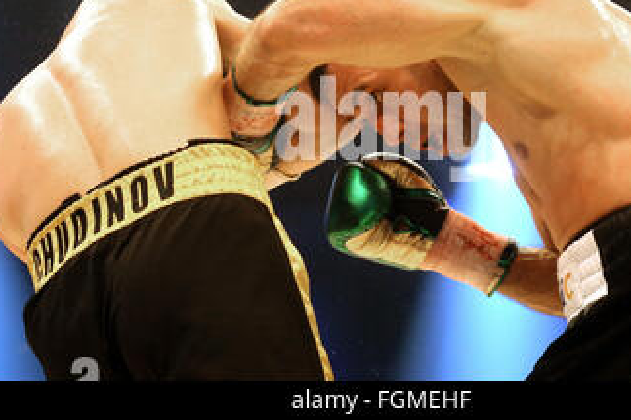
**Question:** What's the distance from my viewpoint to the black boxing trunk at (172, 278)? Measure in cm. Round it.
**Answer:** 183 cm

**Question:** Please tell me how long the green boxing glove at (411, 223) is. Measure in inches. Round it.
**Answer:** 13 in

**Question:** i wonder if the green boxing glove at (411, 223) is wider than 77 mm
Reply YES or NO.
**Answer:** YES

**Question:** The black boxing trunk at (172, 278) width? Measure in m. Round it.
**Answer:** 0.34 m

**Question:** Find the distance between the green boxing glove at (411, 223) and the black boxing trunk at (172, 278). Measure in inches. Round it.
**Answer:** 32 in

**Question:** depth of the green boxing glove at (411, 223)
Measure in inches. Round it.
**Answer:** 102 in

